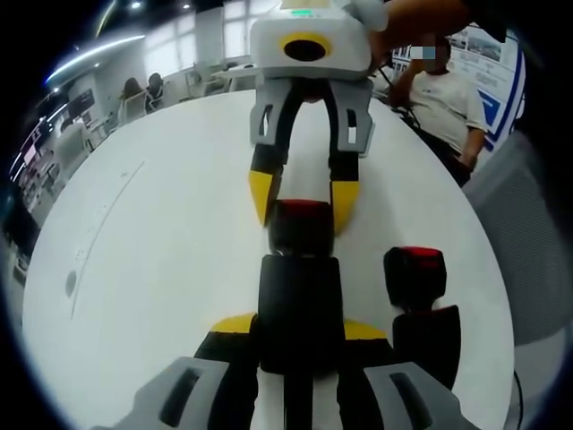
What's the distance from my viewpoint to the spot at pixel 183,358?
About 0.055 meters.

What's the distance from my viewpoint to the spot at pixel 166,266?
About 0.143 meters.

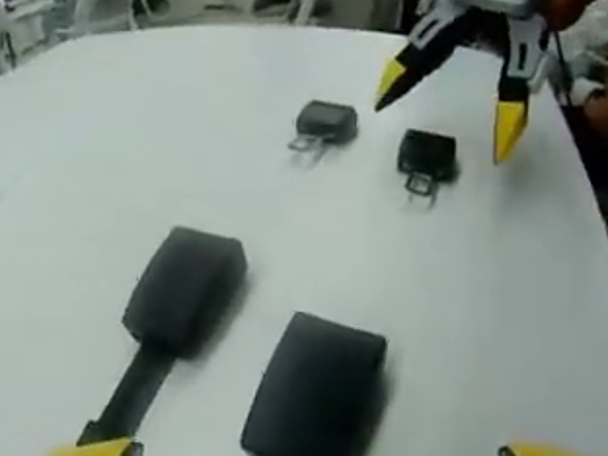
What's the distance from my viewpoint to the spot at pixel 400,69?
About 0.336 meters.

What's the distance from my viewpoint to the spot at pixel 349,8?
About 2.597 meters.

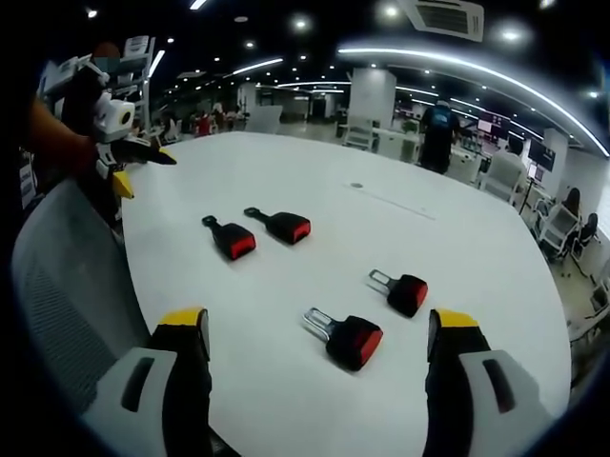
What's the distance from my viewpoint to the spot at pixel 387,251?
About 0.336 meters.

What's the distance from my viewpoint to the spot at pixel 162,351?
About 0.043 meters.

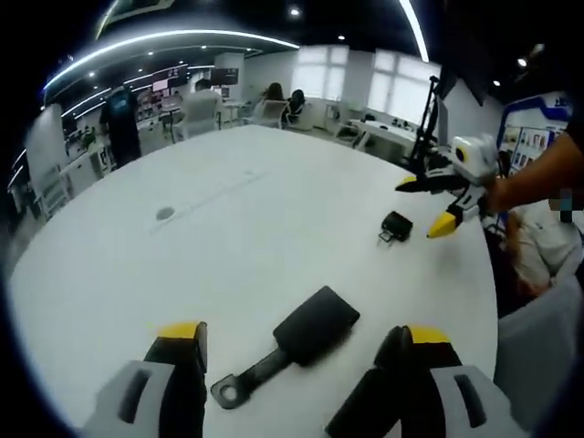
What's the distance from my viewpoint to the spot at pixel 264,151?
About 0.611 meters.

What's the distance from my viewpoint to the spot at pixel 215,161?
About 0.511 meters.

